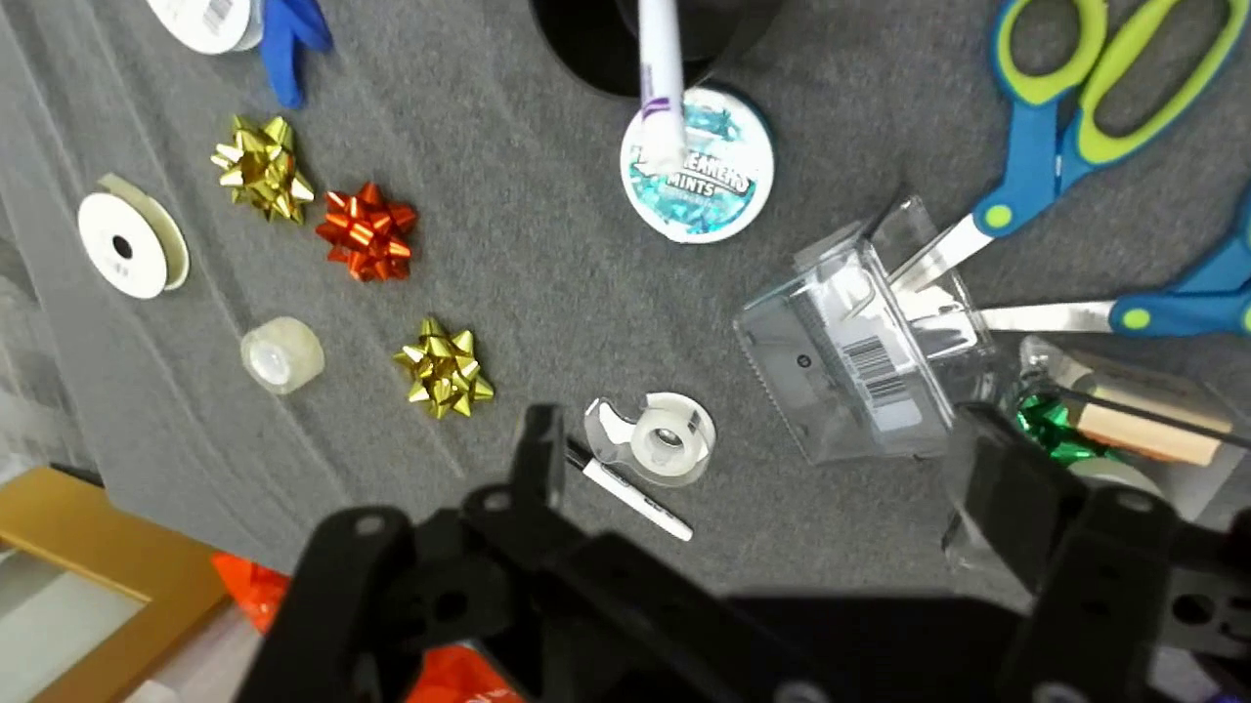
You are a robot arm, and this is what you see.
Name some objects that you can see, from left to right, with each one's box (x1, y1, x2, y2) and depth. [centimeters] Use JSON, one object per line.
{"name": "white ribbon spool", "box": [78, 174, 190, 299], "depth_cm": 55.2}
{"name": "clear tape roll", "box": [240, 316, 324, 395], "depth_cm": 50.8}
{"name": "red gift bow", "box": [316, 182, 418, 282], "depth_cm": 45.2}
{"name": "white marker", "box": [566, 440, 693, 541], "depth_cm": 48.2}
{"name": "clear tape roll", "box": [584, 393, 715, 487], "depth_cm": 44.6}
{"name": "round mint tin", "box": [621, 87, 775, 244], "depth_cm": 35.4}
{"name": "white marker", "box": [638, 0, 686, 174], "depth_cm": 24.3}
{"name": "clear plastic container", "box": [734, 198, 997, 464], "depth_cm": 28.8}
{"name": "blue green scissors", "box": [890, 0, 1251, 291], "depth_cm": 30.6}
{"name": "clear plastic container", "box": [942, 335, 1251, 571], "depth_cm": 30.2}
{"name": "blue green scissors", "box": [980, 189, 1251, 337], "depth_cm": 30.7}

